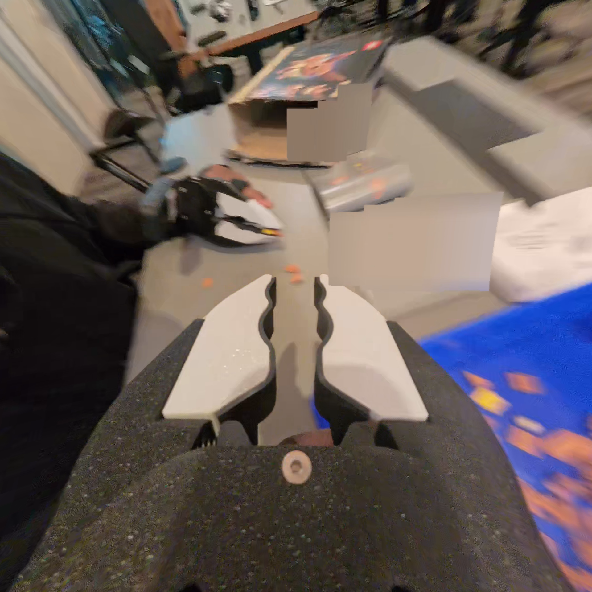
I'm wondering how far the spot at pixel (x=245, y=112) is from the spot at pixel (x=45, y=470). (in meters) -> About 0.683 meters apart.
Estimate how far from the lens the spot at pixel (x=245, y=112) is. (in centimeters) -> It's about 57.3 centimeters away.
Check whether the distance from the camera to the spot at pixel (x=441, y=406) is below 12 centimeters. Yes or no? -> yes
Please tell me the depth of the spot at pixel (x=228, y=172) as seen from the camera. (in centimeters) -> That's 36.8 centimeters.
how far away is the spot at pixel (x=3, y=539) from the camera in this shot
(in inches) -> Its depth is about 7.2 inches.
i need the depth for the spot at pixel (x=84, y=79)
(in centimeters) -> It's roughly 300.2 centimeters from the lens.
